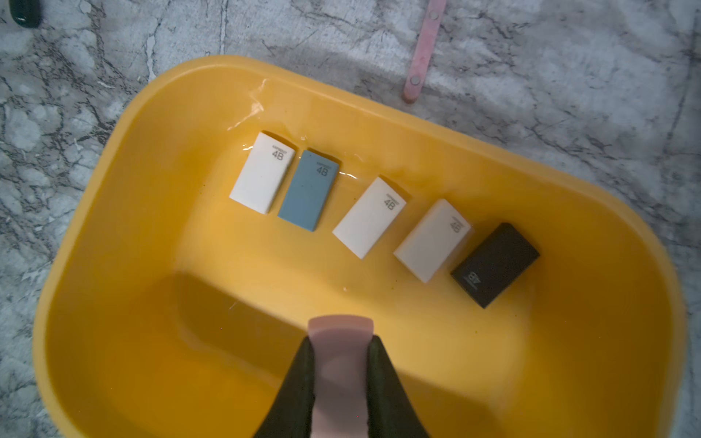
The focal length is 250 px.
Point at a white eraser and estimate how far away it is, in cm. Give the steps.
Position in the image: (363, 224)
Edge pixels: (346, 246), (392, 189)
Apparent size = √((392 - 346)² + (246 - 189)²) = 73 px
Actual size ≈ 4.4 cm
Depth = focal length · actual size / apparent size = 250 · 4.4 / 73 = 15.1 cm
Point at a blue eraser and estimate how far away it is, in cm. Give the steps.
Position in the image: (315, 175)
Edge pixels: (295, 224), (322, 157)
Apparent size = √((322 - 295)² + (224 - 157)²) = 72 px
Actual size ≈ 4.3 cm
Depth = focal length · actual size / apparent size = 250 · 4.3 / 72 = 14.9 cm
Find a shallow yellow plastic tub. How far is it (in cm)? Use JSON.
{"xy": [188, 285], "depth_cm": 16.4}
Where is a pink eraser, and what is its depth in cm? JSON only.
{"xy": [339, 333], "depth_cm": 8.4}
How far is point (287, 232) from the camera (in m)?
0.166
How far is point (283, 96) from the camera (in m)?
0.122
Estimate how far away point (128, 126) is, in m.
0.108
